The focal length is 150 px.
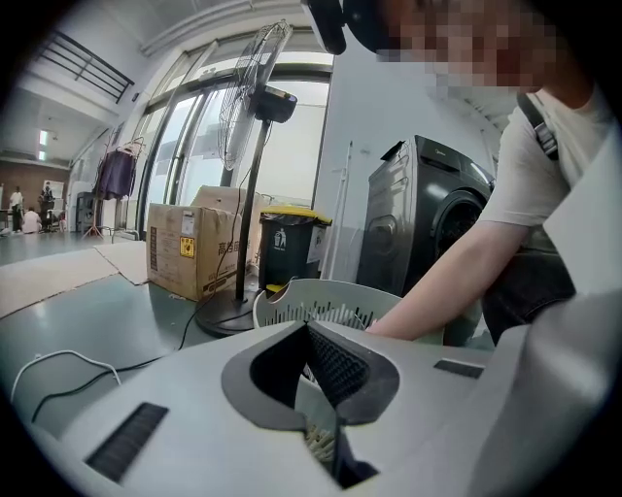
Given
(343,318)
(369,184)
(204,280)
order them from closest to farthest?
1. (343,318)
2. (204,280)
3. (369,184)

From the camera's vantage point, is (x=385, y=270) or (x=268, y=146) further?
(x=268, y=146)

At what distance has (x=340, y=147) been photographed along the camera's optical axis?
106.5 centimetres

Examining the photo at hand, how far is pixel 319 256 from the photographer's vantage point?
3.132ft

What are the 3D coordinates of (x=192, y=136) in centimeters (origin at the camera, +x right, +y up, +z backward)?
(-147.2, 145.3, -129.3)

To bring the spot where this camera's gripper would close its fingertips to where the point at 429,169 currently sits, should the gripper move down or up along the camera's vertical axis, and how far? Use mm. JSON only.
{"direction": "up", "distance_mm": 326}

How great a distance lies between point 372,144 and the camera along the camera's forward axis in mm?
1059

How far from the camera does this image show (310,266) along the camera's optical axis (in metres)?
0.87

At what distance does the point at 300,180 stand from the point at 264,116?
867 mm

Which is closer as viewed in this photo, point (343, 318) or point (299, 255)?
point (343, 318)

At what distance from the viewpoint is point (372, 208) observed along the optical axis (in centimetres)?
77.9

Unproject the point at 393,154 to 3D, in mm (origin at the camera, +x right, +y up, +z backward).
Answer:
(374, 430, -540)

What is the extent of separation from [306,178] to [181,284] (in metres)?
1.34

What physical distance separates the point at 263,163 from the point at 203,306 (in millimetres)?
1420

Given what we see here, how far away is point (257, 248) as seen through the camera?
1.27m

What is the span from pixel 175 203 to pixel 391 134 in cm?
241.1

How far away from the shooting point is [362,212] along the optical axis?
1122mm

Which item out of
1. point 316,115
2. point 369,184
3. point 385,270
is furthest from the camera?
point 316,115

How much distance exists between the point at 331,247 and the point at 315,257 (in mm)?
153

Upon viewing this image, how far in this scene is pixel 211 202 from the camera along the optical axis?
95.0cm

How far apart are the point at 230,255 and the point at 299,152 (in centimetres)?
121.4

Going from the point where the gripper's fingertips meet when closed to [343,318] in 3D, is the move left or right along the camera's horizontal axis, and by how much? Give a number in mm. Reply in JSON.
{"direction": "right", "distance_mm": 87}

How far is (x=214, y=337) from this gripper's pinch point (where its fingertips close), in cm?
55.1

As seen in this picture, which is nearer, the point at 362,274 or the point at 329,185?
the point at 362,274

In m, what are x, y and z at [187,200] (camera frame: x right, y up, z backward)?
(-1.478, 0.611, -1.440)

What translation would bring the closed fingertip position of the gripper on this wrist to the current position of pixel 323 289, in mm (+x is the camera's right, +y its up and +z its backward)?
(28, -50, -271)

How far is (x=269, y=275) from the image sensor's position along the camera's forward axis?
2.965ft
